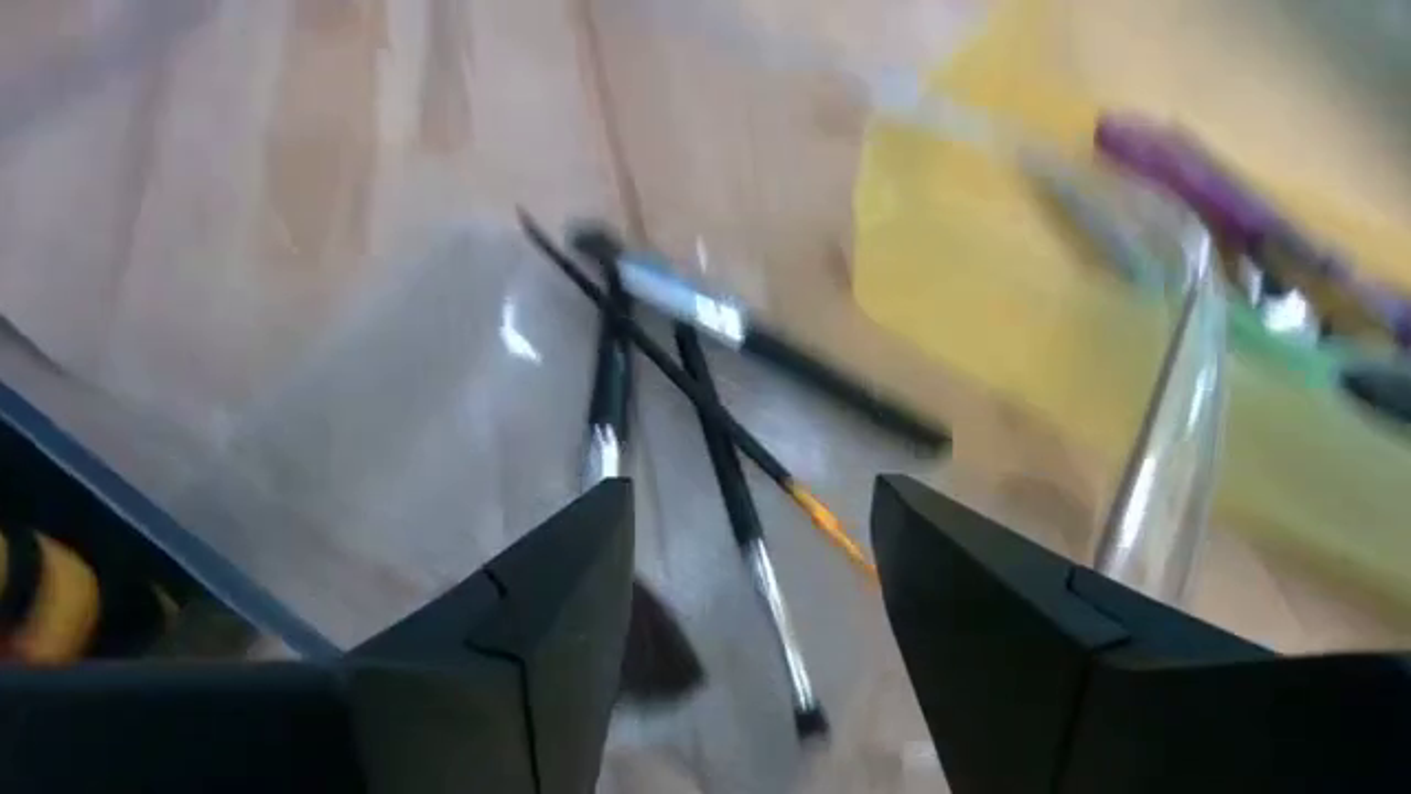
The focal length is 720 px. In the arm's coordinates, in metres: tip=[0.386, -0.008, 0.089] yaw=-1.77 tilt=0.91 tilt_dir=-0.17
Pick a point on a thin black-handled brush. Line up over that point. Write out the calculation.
Thin black-handled brush: pixel (810, 724)
Going straight down, the gripper lands at: (753, 658)
Gap right in the image ≈ 0.015 m
Gap up in the image ≈ -0.016 m
Image right, in the arm's axes = (cos(yaw), sin(yaw)) = (cos(-1.77), sin(-1.77)) = (-0.198, -0.980)
Image up, in the arm's axes = (-sin(yaw), cos(yaw)) = (0.980, -0.198)
Move = gap right × image right + gap up × image up = 0.015 × (-0.198, -0.980) + (-0.016) × (0.980, -0.198) = (-0.019, -0.012) m
Target = tip + move = (0.386, -0.008) + (-0.019, -0.012) = (0.367, -0.020) m
Length of the move = √((-0.019)² + (-0.012)²) = 0.022 m
Already lined up (within 0.02 m)? 0.022 ≥ 0.02, so no
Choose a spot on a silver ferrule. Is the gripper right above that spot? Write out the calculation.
Silver ferrule: pixel (658, 287)
Going straight down, the gripper lands at: (753, 658)
Gap right in the image ≈ -0.031 m
Gap up in the image ≈ 0.126 m
Image right, in the arm's axes = (cos(yaw), sin(yaw)) = (cos(-1.77), sin(-1.77)) = (-0.198, -0.980)
Image up, in the arm's axes = (-sin(yaw), cos(yaw)) = (0.980, -0.198)
Move = gap right × image right + gap up × image up = -0.031 × (-0.198, -0.980) + 0.126 × (0.980, -0.198) = (0.130, 0.005) m
Target = tip + move = (0.386, -0.008) + (0.130, 0.005) = (0.516, -0.003) m
Length of the move = √(0.130² + 0.005²) = 0.130 m
Lined up (within 0.02 m)? 0.130 ≥ 0.02, so no
